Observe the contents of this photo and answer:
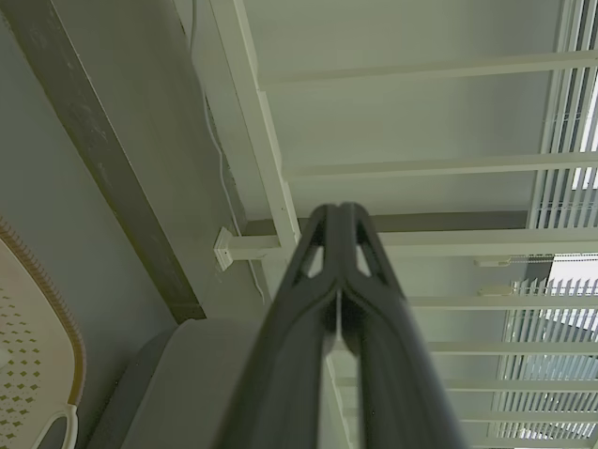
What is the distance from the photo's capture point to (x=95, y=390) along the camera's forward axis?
0.747 m

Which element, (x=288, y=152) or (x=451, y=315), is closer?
(x=288, y=152)

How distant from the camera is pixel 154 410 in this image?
0.685 metres

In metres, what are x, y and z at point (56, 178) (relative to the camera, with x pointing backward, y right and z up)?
(-0.683, -0.354, 0.069)

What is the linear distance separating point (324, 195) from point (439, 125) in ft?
1.153

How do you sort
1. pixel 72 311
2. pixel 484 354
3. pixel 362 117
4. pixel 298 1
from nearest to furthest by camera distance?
pixel 72 311
pixel 298 1
pixel 362 117
pixel 484 354

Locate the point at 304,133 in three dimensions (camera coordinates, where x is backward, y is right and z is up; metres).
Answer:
(-1.088, 0.015, 0.219)

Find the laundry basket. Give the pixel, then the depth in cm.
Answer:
(32, 338), 52.3 cm

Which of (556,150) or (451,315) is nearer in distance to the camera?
(556,150)

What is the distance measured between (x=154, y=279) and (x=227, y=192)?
295mm

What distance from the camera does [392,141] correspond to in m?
1.067

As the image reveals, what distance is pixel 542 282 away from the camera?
1172 mm

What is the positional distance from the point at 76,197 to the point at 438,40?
73.2cm

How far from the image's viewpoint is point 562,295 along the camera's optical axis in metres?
1.141

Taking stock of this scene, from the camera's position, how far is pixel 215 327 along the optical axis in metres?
0.797

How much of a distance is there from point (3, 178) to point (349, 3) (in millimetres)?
673

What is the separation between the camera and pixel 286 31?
93.7cm

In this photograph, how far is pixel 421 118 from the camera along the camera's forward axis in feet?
3.337
